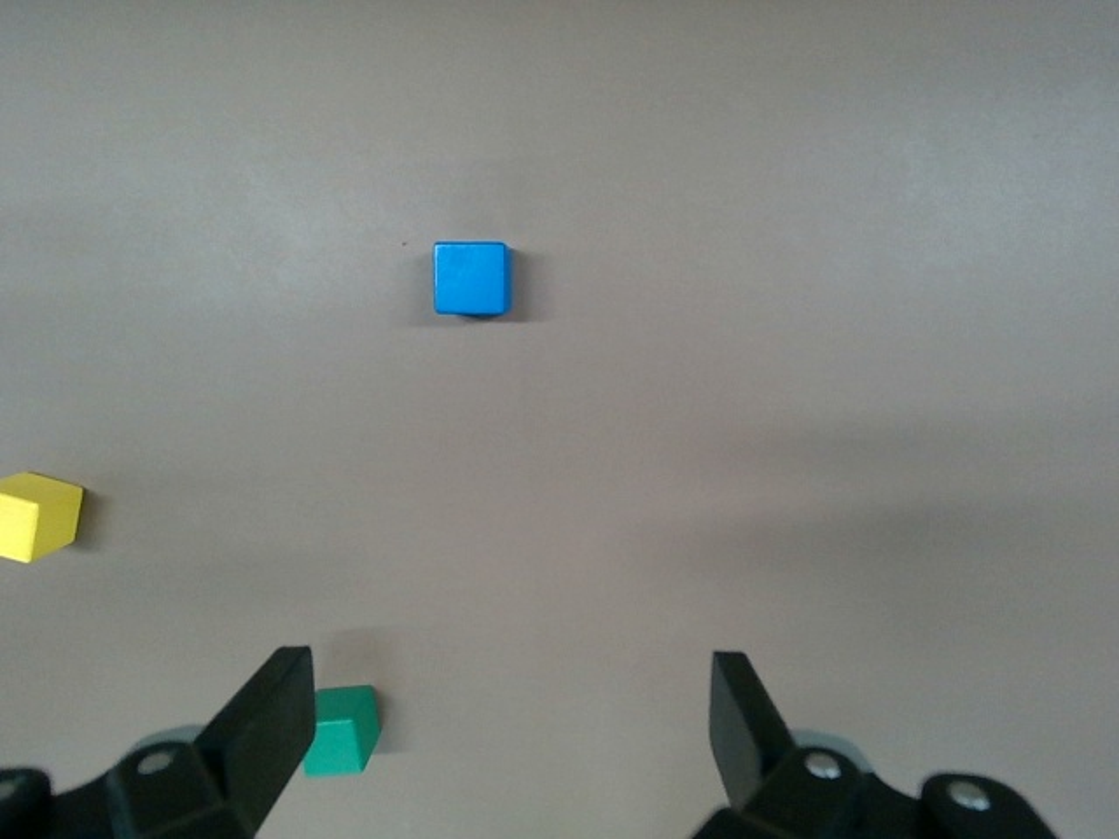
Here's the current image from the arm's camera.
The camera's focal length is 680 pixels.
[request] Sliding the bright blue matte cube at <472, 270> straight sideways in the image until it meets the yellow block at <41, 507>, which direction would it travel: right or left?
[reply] left
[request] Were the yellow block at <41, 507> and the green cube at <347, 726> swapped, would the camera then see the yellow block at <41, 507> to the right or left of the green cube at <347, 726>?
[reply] right
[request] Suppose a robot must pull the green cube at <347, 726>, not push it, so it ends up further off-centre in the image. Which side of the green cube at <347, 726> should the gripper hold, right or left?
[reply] left
